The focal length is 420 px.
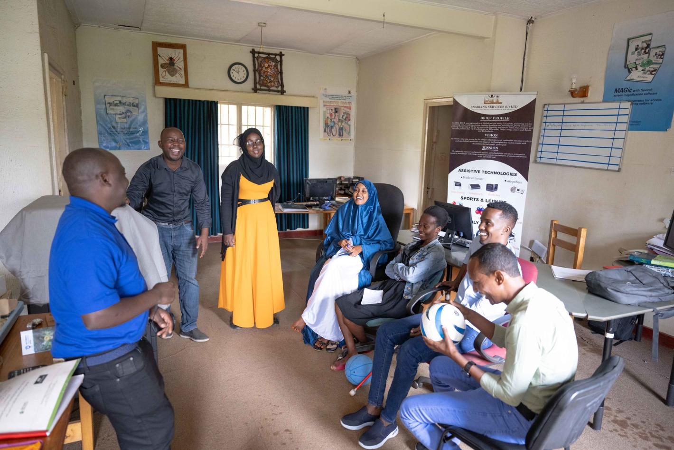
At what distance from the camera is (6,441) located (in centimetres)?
109

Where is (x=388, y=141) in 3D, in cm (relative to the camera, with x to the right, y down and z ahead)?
(73, -119, 601)

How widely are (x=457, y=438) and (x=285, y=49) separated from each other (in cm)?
578

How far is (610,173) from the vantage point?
361 cm

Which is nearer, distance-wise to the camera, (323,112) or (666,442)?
(666,442)

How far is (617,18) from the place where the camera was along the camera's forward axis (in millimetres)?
3510

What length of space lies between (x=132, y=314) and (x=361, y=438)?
4.70 feet

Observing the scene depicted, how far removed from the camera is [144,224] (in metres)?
2.30

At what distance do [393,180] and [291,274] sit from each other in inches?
80.3

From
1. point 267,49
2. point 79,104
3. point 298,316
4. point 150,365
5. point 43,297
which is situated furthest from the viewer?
point 267,49

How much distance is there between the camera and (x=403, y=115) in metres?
5.65

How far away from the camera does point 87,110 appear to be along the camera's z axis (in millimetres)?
5242

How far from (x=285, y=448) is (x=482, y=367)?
42.6 inches

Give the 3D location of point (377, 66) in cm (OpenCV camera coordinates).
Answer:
(59, -231, 618)

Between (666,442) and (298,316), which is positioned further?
(298,316)

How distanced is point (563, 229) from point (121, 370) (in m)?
3.18

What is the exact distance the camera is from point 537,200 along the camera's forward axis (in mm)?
4254

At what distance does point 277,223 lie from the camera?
6594mm

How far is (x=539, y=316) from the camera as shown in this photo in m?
1.42

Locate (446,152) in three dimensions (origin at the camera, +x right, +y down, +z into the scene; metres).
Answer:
(1.49, -0.99, 5.77)

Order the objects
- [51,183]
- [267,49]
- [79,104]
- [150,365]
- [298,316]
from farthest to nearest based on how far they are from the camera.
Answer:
[267,49]
[79,104]
[298,316]
[51,183]
[150,365]

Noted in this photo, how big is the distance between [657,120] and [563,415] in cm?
301

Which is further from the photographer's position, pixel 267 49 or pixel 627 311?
pixel 267 49
